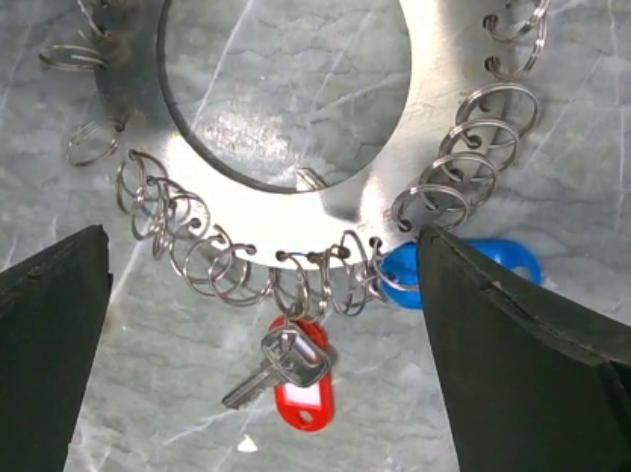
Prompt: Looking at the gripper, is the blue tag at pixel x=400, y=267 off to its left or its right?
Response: right

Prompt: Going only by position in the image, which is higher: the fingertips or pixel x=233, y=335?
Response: the fingertips

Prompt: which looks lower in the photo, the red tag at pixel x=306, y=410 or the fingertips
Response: the red tag at pixel x=306, y=410

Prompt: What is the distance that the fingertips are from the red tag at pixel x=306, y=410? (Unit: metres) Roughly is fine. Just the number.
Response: 0.10

